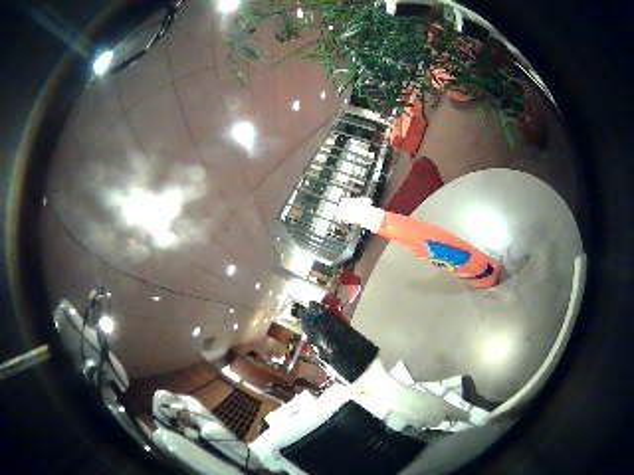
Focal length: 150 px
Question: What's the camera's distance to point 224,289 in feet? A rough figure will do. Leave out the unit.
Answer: 11

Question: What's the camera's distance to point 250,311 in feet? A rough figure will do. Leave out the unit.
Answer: 16

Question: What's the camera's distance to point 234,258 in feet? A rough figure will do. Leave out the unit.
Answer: 11

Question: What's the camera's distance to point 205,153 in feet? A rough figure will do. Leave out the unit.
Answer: 6

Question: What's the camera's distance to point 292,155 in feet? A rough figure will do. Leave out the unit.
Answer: 13

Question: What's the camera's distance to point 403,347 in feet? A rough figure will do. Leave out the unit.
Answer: 1

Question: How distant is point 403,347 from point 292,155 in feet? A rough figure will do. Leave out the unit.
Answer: 15

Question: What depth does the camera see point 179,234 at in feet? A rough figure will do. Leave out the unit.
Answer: 6

